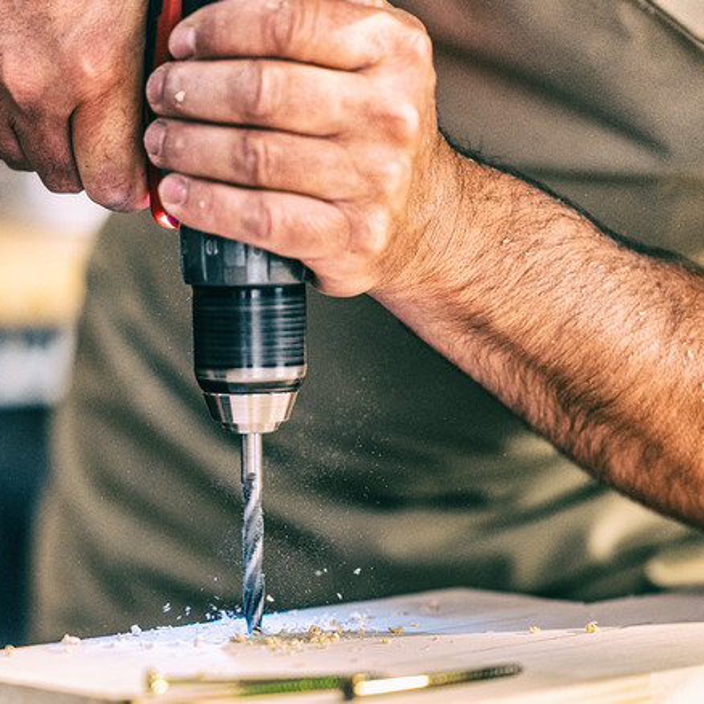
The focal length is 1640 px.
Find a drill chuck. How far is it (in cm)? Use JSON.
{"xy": [245, 330], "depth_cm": 62.4}
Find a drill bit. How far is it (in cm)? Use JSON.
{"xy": [253, 534], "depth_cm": 66.4}
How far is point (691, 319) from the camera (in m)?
0.795
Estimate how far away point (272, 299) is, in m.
0.631
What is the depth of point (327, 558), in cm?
89.5
